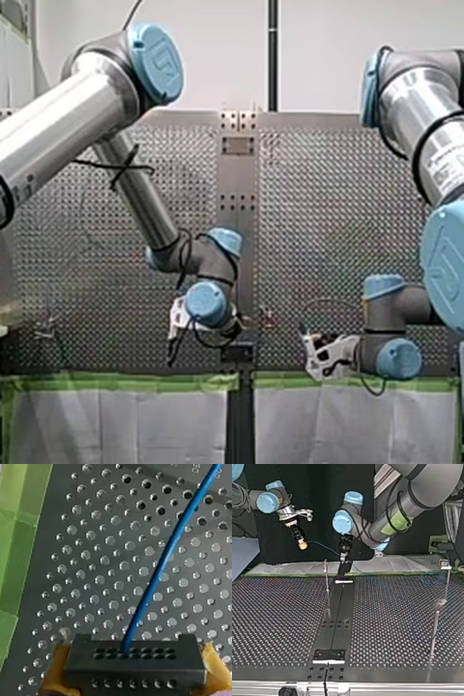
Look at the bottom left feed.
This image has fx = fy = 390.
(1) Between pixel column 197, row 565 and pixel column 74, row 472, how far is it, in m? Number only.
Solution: 0.150
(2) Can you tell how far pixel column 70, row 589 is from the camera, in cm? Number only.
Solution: 38.9
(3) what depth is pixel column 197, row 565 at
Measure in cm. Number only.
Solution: 36.7
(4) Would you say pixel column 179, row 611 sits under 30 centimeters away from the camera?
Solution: No.
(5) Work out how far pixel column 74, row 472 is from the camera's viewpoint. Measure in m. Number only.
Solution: 0.386
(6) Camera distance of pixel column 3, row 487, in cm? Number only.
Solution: 39.9
